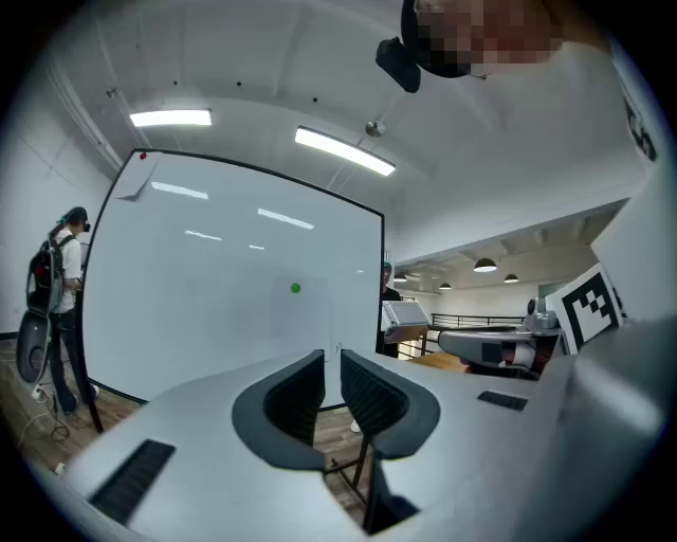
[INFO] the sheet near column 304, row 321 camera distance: 19.8 inches
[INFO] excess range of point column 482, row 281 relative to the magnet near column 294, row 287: 107.4 inches
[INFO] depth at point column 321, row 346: 20.2 inches
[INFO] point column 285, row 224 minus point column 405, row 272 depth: -149.5 inches
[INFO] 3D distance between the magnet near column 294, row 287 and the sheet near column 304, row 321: 4.5 inches
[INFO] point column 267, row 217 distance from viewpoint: 19.2 inches
